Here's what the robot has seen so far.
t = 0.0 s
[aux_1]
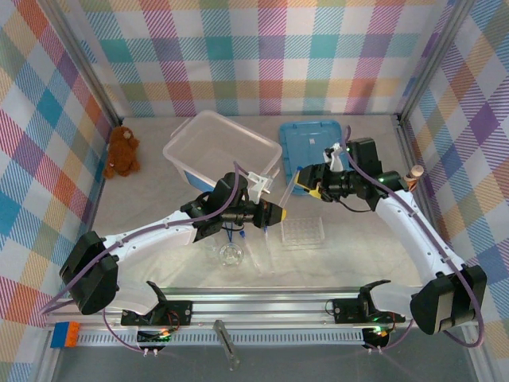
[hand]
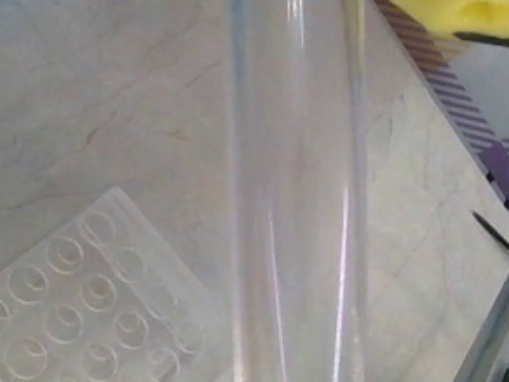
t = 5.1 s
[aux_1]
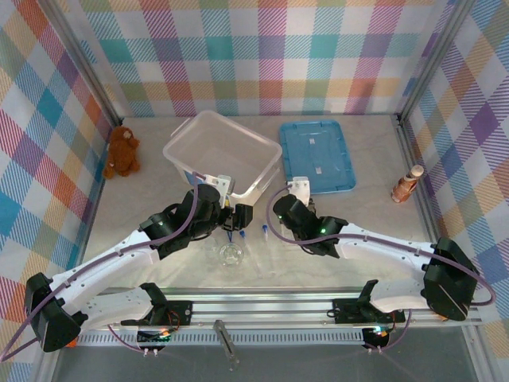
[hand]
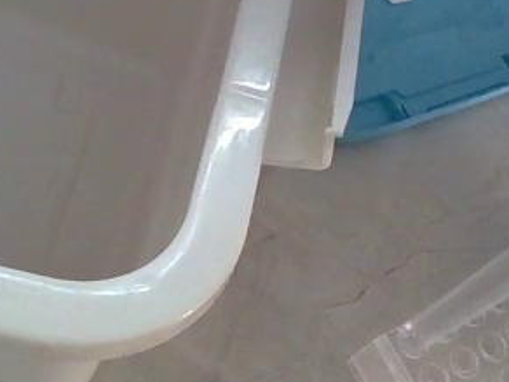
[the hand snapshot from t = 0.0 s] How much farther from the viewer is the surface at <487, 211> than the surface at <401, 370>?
Approx. 5.6 in

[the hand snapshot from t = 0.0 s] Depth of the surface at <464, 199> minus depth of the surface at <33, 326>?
Approx. 9.9 in

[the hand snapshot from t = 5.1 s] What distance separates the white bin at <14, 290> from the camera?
Approx. 4.9 in

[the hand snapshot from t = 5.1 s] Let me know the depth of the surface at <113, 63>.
Approx. 14.4 in

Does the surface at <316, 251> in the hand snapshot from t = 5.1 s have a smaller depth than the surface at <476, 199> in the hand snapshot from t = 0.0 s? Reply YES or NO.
YES

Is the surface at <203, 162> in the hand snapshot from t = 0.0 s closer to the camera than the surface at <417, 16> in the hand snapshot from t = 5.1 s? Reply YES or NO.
YES

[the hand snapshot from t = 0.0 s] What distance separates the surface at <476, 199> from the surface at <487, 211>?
Approx. 0.6 in

